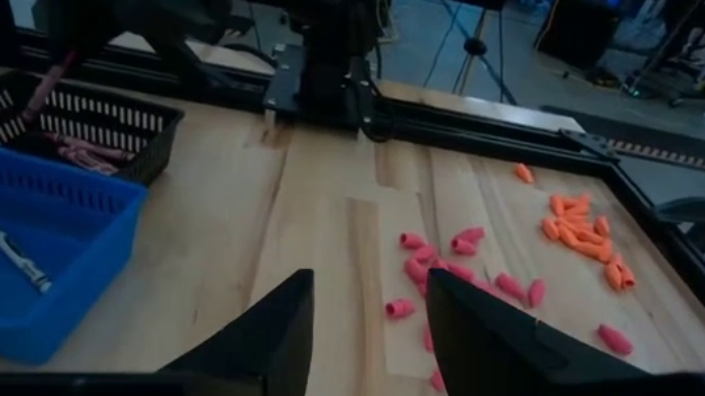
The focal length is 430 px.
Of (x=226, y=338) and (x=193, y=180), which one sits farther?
(x=193, y=180)

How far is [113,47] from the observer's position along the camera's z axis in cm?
51.0

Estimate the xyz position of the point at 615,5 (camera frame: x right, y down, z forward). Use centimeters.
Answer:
(234.2, -171.2, 393.3)

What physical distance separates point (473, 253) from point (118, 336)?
0.913ft

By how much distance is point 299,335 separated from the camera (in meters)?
0.081

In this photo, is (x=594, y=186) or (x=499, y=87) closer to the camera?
(x=594, y=186)

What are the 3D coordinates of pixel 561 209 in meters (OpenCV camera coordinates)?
(0.218, 0.012, 0.454)

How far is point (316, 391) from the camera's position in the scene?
0.243 m

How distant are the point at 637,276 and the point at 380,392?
290 millimetres

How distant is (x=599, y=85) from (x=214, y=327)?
4388 millimetres

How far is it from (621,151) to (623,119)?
24.02 inches

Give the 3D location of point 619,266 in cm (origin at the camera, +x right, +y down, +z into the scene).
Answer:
(24.0, 6.2, 39.0)

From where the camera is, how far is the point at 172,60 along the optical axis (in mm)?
460

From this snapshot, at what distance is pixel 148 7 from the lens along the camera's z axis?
0.845 feet

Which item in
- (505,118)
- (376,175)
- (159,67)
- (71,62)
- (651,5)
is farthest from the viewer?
(651,5)

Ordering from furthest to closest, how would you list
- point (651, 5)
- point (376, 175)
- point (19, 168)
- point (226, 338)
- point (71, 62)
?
1. point (651, 5)
2. point (376, 175)
3. point (71, 62)
4. point (19, 168)
5. point (226, 338)

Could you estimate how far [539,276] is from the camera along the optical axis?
37.1cm

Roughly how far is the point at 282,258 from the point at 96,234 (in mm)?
131

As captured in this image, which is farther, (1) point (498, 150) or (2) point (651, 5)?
(2) point (651, 5)

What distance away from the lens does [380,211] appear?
1.295 ft

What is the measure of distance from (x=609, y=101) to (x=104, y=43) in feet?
13.140

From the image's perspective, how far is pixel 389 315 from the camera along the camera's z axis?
11.75 inches

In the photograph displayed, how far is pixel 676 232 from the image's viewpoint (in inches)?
17.39
